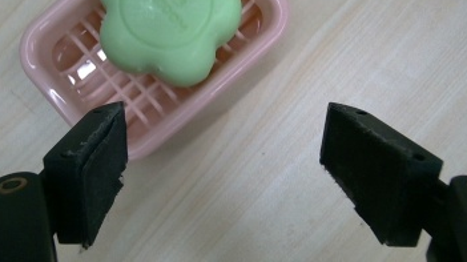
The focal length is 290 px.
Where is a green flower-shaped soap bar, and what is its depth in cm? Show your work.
Position in the image: (173, 5)
Endpoints: (107, 14), (240, 14)
Size in pixels = 240 - 107 = 133 px
True size ≈ 5.7 cm
Depth = focal length · true size / size in pixels = 290 · 5.7 / 133 = 12.4 cm
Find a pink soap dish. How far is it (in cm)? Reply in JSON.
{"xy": [69, 69], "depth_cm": 15.4}
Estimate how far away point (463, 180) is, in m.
0.063
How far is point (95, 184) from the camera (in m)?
0.072
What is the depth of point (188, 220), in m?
0.168
